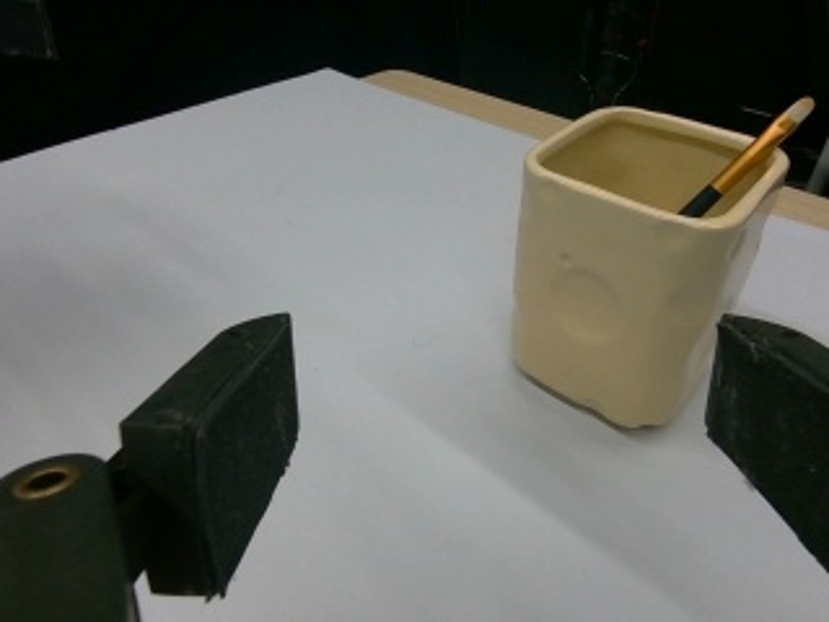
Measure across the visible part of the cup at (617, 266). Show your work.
True size ≈ 12.9 cm
Endpoints: (568, 397), (674, 119)
Apparent size = √((674 - 568)² + (397 - 119)²) = 298 px
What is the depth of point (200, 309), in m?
0.318
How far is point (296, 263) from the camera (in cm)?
35.1
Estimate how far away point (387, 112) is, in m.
0.545
